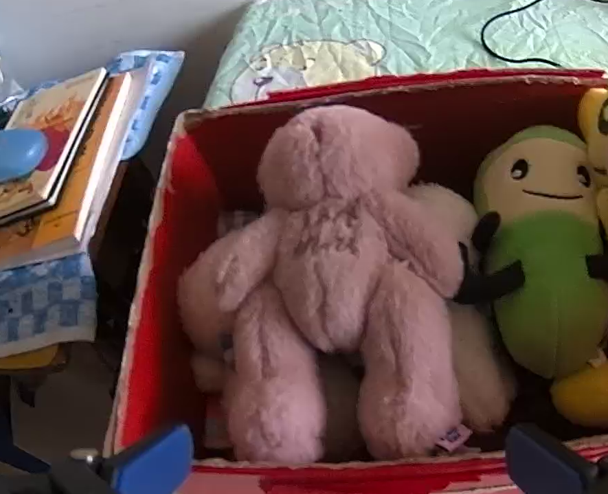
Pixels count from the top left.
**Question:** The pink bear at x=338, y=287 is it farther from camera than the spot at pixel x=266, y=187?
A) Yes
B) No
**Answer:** B) No

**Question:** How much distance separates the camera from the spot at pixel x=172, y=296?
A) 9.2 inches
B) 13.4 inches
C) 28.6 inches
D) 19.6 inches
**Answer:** A) 9.2 inches

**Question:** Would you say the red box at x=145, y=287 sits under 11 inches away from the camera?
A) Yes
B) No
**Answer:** A) Yes

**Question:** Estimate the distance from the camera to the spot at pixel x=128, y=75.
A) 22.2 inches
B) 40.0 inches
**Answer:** A) 22.2 inches

